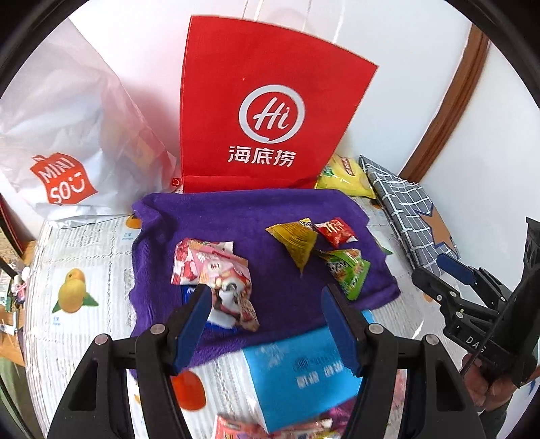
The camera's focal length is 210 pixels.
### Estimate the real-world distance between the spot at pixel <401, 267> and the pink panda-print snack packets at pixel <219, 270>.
They're about 34 centimeters apart.

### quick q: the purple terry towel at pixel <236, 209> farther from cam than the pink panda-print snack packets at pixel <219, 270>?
Yes.

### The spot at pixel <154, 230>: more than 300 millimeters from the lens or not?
No.

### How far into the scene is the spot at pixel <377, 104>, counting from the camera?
I'd say 37 centimeters.

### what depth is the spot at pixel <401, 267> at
About 34 centimeters.

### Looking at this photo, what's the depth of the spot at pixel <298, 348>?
17 centimeters or so.

